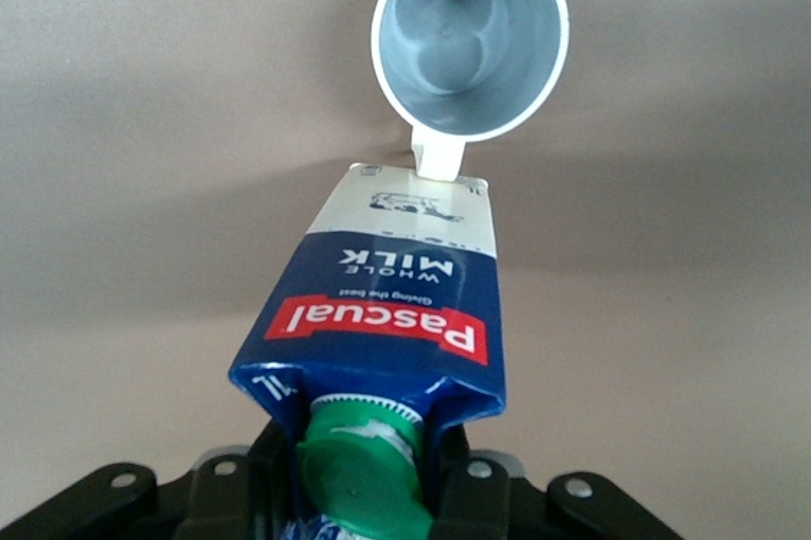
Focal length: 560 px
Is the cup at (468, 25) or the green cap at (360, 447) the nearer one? The green cap.
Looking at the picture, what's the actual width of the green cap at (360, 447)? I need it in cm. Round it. 3 centimetres.
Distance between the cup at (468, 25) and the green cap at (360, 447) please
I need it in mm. 243 millimetres.
